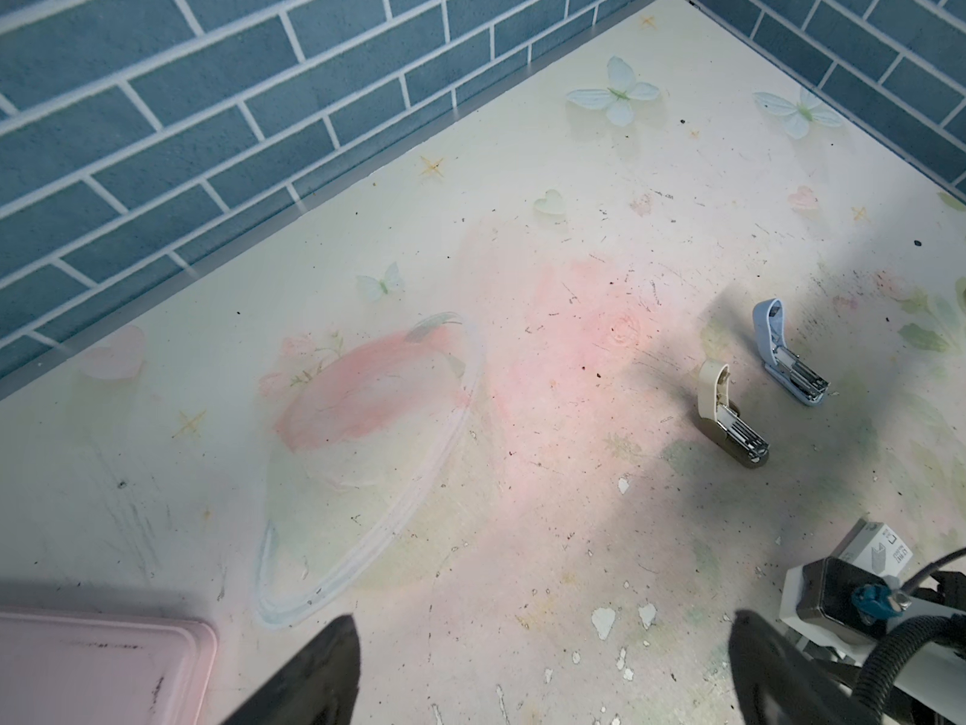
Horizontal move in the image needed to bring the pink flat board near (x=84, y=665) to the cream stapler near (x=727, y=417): right.
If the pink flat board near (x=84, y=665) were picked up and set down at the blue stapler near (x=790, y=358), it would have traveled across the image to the right.
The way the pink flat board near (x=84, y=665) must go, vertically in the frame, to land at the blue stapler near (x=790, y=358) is up.
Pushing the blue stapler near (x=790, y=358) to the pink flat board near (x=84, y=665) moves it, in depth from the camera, closer
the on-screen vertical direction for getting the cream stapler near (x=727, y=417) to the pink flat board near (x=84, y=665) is down
